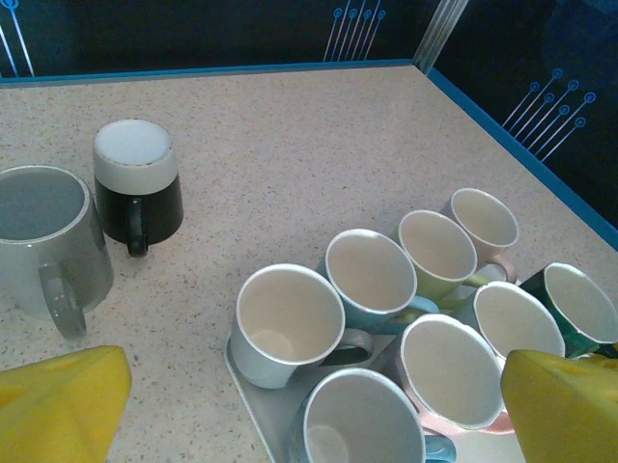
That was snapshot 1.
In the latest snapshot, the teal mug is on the right.
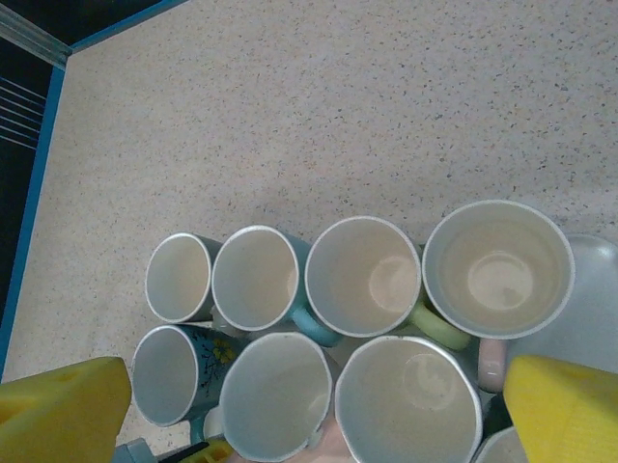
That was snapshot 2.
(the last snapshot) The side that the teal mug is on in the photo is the left.
